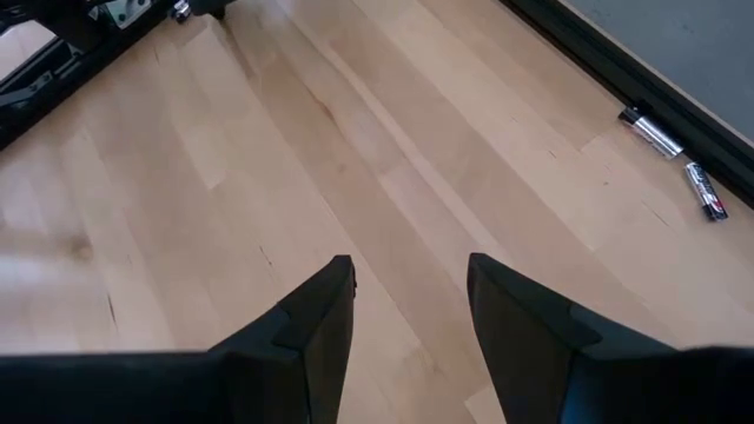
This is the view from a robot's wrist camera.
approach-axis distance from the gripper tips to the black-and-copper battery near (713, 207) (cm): 15.0
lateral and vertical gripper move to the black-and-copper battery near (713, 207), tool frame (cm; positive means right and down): (22.2, 3.5)
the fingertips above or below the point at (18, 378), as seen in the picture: above
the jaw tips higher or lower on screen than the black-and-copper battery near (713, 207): lower
